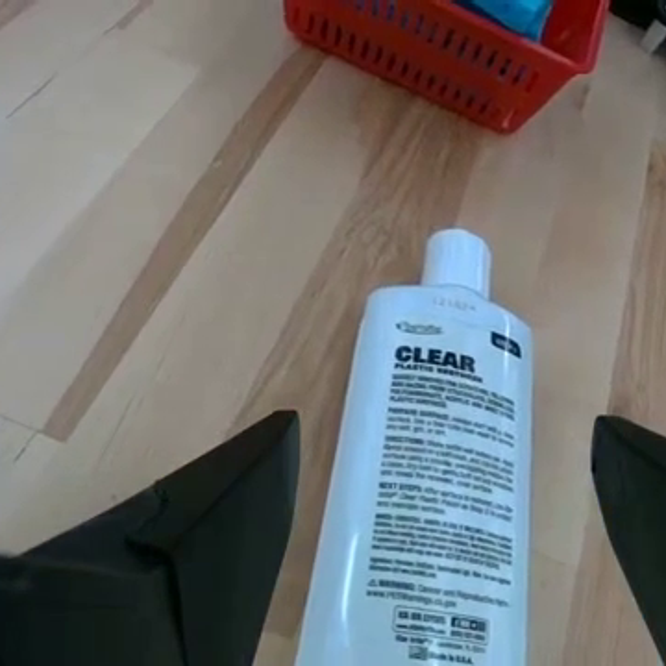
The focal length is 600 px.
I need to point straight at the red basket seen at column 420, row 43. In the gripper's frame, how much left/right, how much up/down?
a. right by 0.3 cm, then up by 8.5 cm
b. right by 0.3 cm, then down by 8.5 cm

a.

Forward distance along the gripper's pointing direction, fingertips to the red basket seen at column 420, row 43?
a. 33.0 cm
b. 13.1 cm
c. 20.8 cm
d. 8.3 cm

c.

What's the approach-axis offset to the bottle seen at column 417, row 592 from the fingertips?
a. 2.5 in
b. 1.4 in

b.

